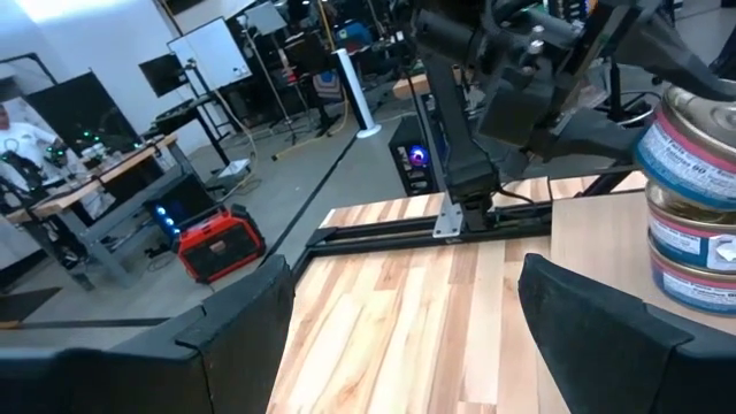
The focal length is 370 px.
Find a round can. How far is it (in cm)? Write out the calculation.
Pixel: (685, 151)
Opposite edges: (681, 194), (707, 100)
Size in pixels = sqrt((707 - 681)^2 + (194 - 100)^2) = 98 px
Actual size: about 5.8 cm
Depth = focal length * actual size / size in pixels = 370 * 5.8 / 98 = 21.9 cm
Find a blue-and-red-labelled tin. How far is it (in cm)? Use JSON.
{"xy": [702, 288], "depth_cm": 25.9}
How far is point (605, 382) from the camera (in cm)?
7.2
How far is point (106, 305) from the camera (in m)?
2.93
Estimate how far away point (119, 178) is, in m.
3.33
